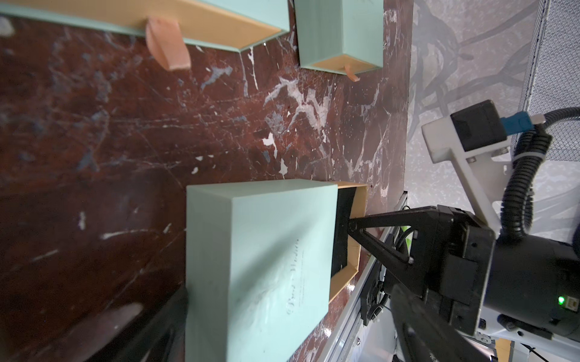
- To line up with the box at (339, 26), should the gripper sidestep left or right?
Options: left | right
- right
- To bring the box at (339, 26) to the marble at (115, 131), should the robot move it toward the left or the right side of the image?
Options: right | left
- left
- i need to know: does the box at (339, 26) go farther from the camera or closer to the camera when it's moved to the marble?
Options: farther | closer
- closer
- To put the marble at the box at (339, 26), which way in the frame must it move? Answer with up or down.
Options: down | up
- up
